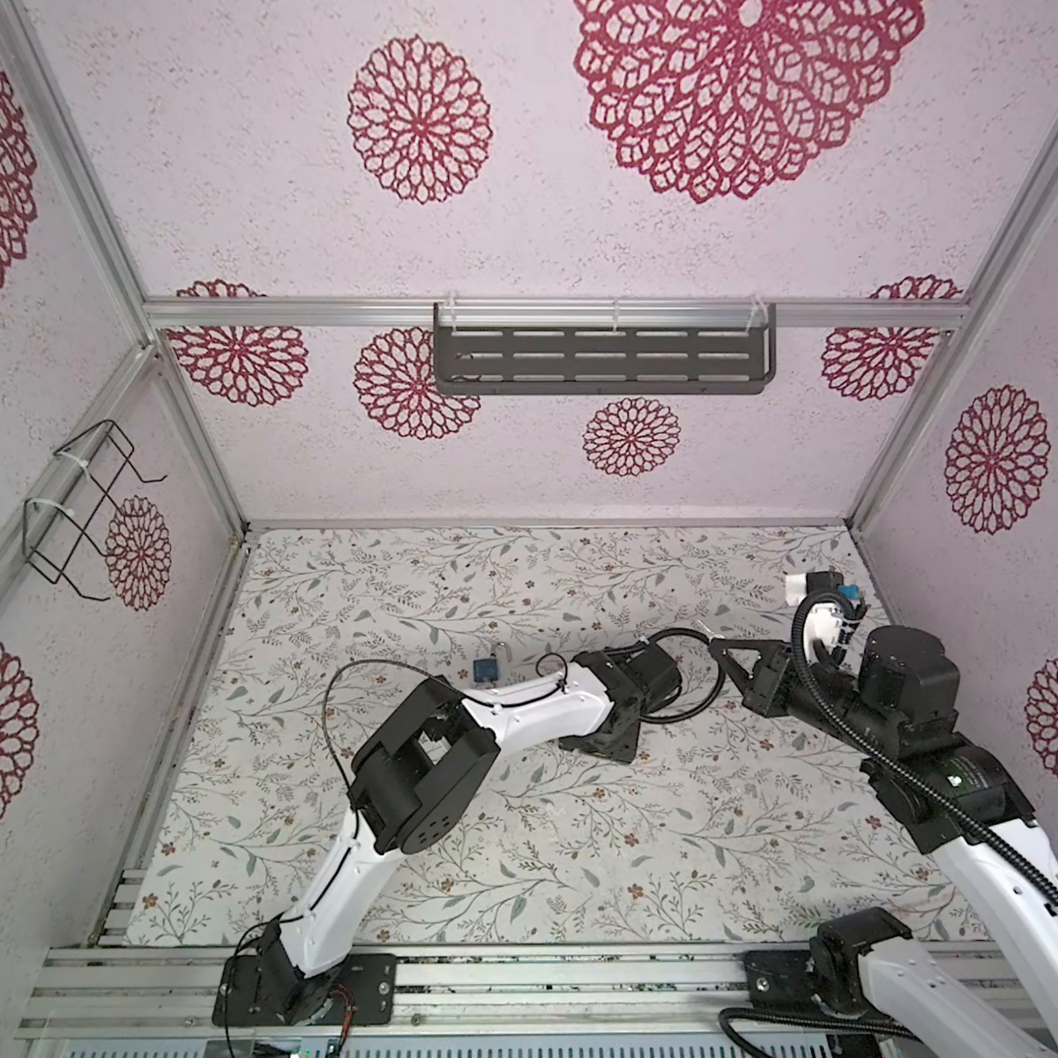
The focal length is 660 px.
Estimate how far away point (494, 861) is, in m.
0.849
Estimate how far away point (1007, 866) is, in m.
0.459
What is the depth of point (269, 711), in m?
0.993
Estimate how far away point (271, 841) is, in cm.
86.3
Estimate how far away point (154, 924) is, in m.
0.800
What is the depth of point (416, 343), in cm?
100.0
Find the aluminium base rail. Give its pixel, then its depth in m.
(540, 994), 0.767 m
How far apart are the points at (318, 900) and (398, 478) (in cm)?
77.6
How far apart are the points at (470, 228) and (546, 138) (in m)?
0.142
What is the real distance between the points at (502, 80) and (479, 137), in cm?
6.3
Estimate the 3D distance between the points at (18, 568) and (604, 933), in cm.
77.7
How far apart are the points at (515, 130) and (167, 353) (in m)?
0.595
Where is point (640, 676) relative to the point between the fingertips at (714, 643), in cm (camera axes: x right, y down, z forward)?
-6.9, 4.4, 5.9
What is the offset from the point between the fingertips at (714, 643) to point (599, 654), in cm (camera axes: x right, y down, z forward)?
-12.2, 1.4, 2.1
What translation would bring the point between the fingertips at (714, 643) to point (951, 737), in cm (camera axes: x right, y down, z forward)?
14.7, 6.4, -16.5
